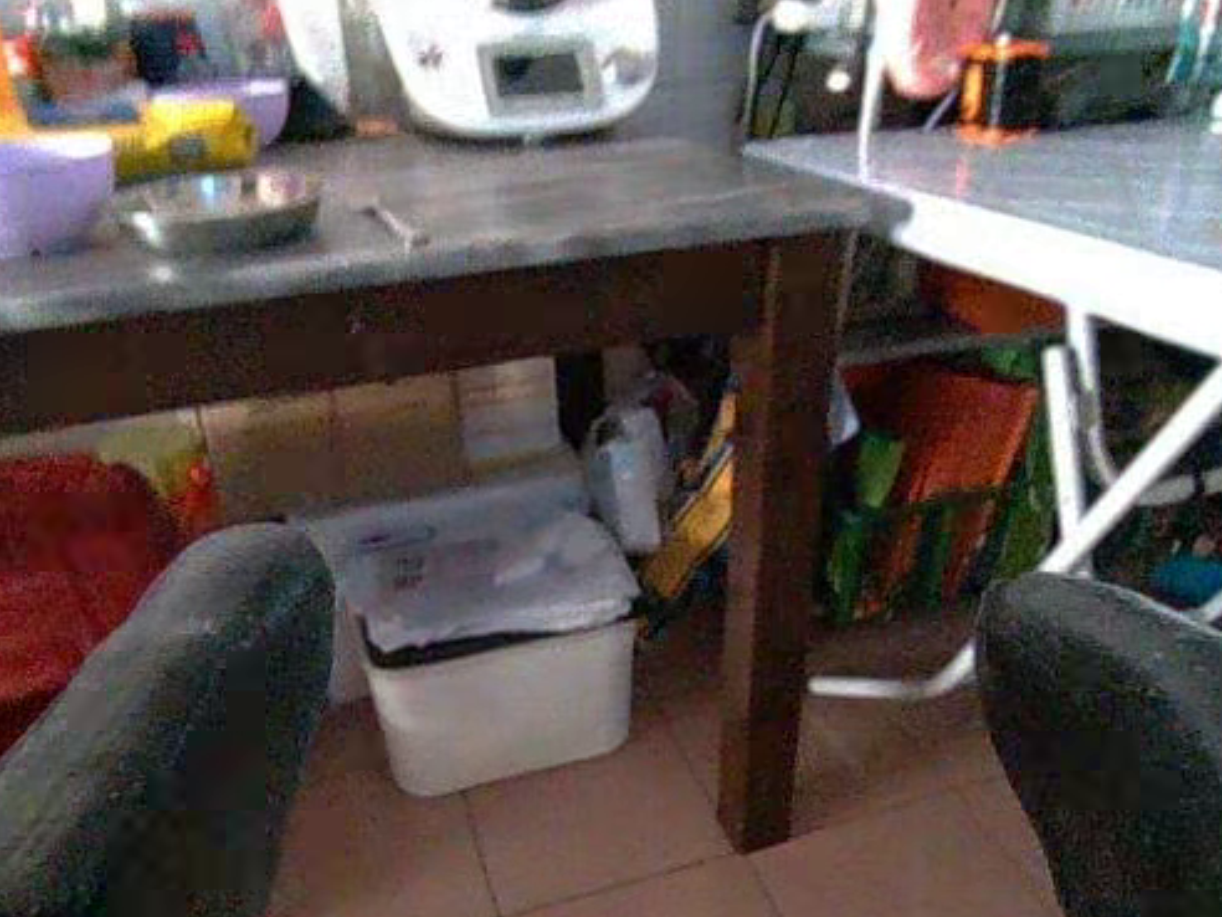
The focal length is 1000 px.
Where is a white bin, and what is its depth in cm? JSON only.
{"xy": [453, 699], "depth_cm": 113.4}
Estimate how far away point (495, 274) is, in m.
0.68
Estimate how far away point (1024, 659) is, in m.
0.09
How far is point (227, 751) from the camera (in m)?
0.07
